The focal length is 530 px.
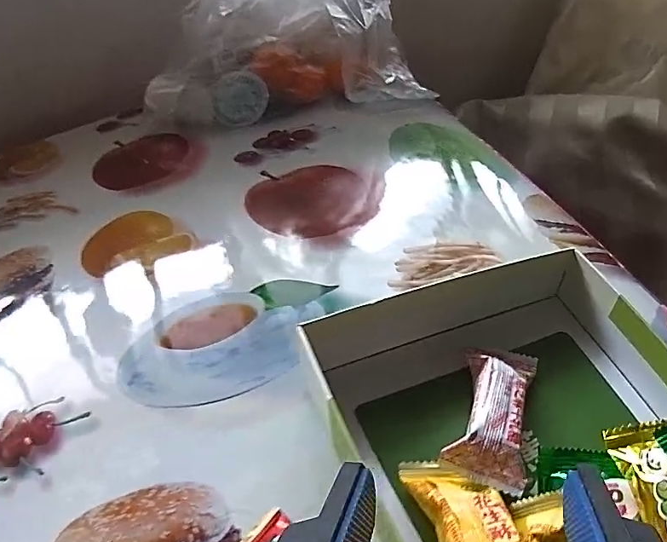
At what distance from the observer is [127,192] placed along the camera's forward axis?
0.36 metres

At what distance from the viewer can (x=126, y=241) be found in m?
0.32

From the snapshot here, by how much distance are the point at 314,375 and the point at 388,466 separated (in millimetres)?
48

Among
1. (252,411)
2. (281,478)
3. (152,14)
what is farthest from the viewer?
(152,14)

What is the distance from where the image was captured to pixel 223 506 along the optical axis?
193mm

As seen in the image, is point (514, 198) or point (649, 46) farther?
point (649, 46)

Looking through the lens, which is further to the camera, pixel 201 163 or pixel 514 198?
pixel 201 163

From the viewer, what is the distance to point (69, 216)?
1.139 feet

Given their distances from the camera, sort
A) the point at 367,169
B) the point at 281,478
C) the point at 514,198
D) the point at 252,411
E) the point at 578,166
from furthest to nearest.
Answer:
the point at 578,166, the point at 367,169, the point at 514,198, the point at 252,411, the point at 281,478

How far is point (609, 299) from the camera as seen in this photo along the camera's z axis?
230 millimetres

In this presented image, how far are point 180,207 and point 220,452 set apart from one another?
0.610 ft

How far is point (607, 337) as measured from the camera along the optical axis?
9.26 inches

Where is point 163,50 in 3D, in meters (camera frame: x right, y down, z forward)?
(-0.178, -0.219, 0.474)

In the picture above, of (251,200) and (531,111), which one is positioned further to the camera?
(531,111)

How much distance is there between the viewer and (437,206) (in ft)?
1.10

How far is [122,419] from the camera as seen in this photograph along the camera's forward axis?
0.23 meters

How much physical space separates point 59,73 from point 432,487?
49.7 centimetres

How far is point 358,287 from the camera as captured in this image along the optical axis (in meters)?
0.28

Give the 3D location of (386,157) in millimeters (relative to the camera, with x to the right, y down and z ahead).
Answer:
(36, -84, 381)

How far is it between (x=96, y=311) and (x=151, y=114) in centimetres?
21.0

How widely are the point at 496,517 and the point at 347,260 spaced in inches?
6.83

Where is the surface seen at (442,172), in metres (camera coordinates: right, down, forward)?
(0.075, -0.071, 0.363)

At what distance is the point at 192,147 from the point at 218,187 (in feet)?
0.24
